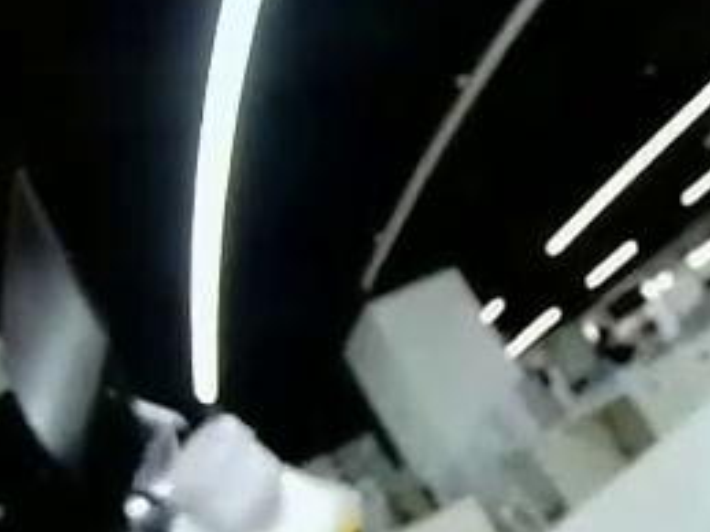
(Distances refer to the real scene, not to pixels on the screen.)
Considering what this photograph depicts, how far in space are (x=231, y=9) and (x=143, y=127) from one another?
918 millimetres

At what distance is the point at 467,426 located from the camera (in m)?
4.068

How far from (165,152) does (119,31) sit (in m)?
0.752

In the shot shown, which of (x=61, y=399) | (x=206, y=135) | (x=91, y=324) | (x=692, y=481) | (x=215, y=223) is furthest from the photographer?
(x=215, y=223)

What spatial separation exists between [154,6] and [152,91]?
0.432m

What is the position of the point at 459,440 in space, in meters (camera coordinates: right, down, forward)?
(0.729, 1.249, 4.007)

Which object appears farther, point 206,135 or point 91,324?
point 206,135

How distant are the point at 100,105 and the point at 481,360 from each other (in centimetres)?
330.3

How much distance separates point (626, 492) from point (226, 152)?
2.246 meters

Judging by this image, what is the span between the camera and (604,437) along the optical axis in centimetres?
310.9

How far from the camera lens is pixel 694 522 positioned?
35.9 centimetres

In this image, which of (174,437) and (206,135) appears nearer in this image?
(174,437)

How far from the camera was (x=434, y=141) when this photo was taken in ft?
11.379

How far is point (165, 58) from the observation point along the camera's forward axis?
2.327m

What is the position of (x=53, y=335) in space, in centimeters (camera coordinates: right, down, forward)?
(-52.1, 8.6, 89.1)

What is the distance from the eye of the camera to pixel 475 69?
3024 millimetres

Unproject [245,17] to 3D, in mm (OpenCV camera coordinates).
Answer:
(-439, -877, 1927)

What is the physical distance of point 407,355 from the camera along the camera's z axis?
14.593 feet

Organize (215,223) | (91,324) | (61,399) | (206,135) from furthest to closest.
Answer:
(215,223)
(206,135)
(61,399)
(91,324)

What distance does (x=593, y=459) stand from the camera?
3.137m

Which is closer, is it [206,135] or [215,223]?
[206,135]

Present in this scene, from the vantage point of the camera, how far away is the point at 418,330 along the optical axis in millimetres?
4578

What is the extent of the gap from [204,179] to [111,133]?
0.526 m
